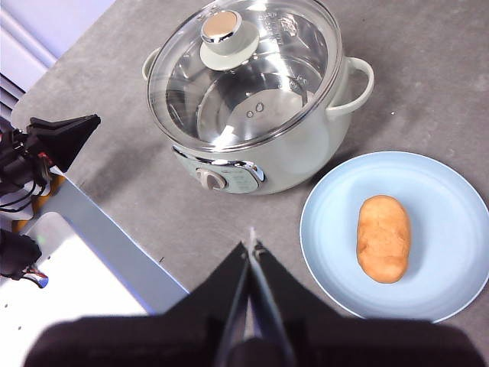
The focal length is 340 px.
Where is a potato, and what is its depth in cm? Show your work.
Location: (384, 237)
Endpoints: (382, 282), (385, 195)
Apparent size = sqrt((385 - 382)^2 + (282 - 195)^2) = 87 px
Actual size: about 9.0 cm
Depth = focal length * actual size / apparent size = 340 * 9.0 / 87 = 35.2 cm
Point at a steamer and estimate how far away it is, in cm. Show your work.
Location: (306, 152)
Endpoints: (175, 152), (339, 30)
Apparent size = sqrt((339 - 175)^2 + (152 - 30)^2) = 204 px
Actual size: about 22.9 cm
Depth = focal length * actual size / apparent size = 340 * 22.9 / 204 = 38.2 cm
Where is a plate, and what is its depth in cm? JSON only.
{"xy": [443, 206], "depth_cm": 39.2}
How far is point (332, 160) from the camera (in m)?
0.466
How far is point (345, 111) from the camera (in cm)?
35.9
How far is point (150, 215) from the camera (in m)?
0.516
